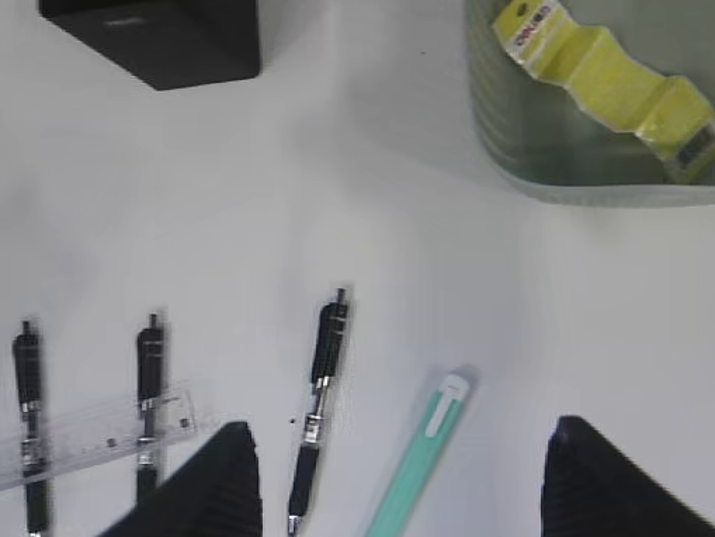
Question: How far does the arm still need to advance before the fingertips are even with the teal knife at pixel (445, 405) in millimetres?
Answer: 216 mm

Question: My fingers vs the black pen at pixel (333, 315): how far apart, left to right in millimetres?
Answer: left: 31 mm

Question: How far ahead, along the approach direction, is the black pen at pixel (333, 315) from the gripper fingers in millimetres?
Answer: 256 mm

